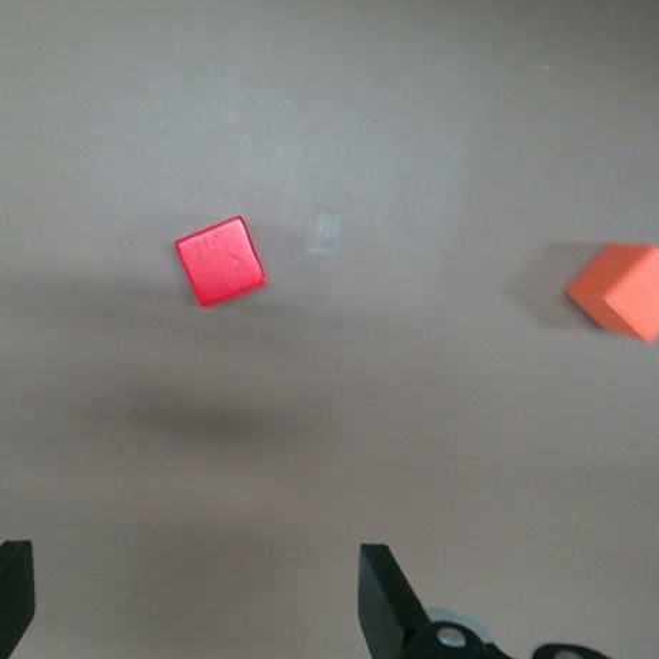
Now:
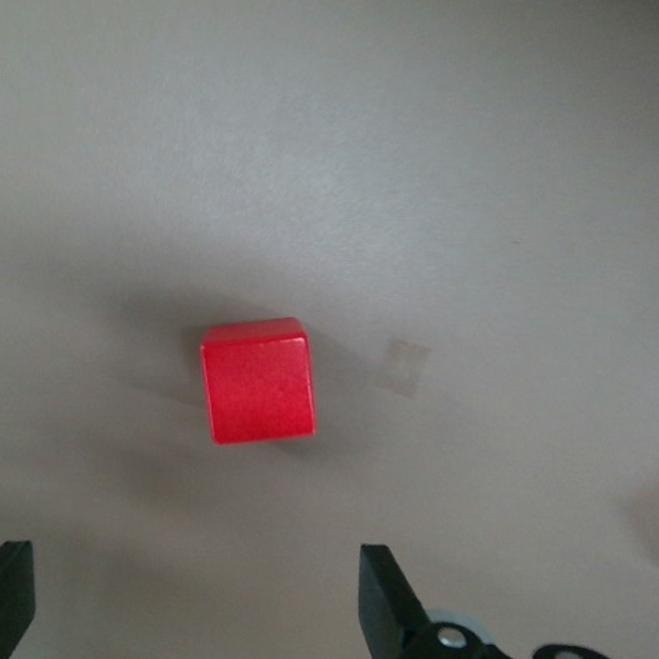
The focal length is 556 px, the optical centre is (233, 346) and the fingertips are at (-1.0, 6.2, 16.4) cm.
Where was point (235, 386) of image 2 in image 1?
[204, 264]
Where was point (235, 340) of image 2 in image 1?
[196, 234]
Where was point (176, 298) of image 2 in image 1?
[153, 225]
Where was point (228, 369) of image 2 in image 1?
[197, 254]
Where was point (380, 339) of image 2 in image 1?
[301, 215]
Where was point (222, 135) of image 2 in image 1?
[152, 102]
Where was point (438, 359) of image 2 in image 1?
[345, 219]
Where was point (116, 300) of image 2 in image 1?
[111, 239]
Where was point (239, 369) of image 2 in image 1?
[204, 252]
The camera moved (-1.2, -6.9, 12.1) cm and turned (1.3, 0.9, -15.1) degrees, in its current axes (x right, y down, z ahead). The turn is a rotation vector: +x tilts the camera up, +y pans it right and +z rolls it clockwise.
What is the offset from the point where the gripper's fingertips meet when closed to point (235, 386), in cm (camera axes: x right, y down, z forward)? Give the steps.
Match in image 1: (204, 264)
Lens distortion: small
Corrected for the turn = (204, 264) rotated by (-1.3, -0.9, 15.1) degrees = (216, 271)
Parallax in y = 271 − 386 = -115 px
Pixels from centre = 271 − 346 = -75 px
Depth = (focal length × move down − pixels from centre × move ahead) / parallax = (556 × (-6.9) − (-75) × 12.1) / (-115) = (-3836.4 − (-907.5)) / (-115) = -2928.9 / (-115) = 25.5 cm
Right of the camera = (x − centre x) × depth / focal length = (235 − 233) × 25.5 / 556 = 0.1 cm
Down from the camera = (y − centre y) × depth / focal length = (386 − 346) × 25.5 / 556 = 1.8 cm
Offset = (right, down, depth) − fingertips = (0.1, 1.8, 25.5) − (-1.0, 6.2, 16.4) = (1.1, -4.4, 9.1) cm
Would the fingertips close on that exact spot? no
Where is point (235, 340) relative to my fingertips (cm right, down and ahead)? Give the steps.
Match in image 1: (196, 234)
Lens distortion: small
Corrected for the turn = (196, 234) rotated by (-1.3, -0.9, 15.1) degrees = (216, 240)
Parallax in y = 240 − 340 = -100 px
Pixels from centre = 240 − 346 = -106 px
Depth = (focal length × move down − pixels from centre × move ahead) / parallax = (556 × (-6.9) − (-106) × 12.1) / (-100) = (-3836.4 − (-1282.6)) / (-100) = -2553.8 / (-100) = 25.5 cm
Right of the camera = (x − centre x) × depth / focal length = (235 − 233) × 25.5 / 556 = 0.1 cm
Down from the camera = (y − centre y) × depth / focal length = (340 − 346) × 25.5 / 556 = -0.3 cm
Offset = (right, down, depth) − fingertips = (0.1, -0.3, 25.5) − (-1.0, 6.2, 16.4) = (1.1, -6.5, 9.1) cm
Would the fingertips close on that exact spot? no
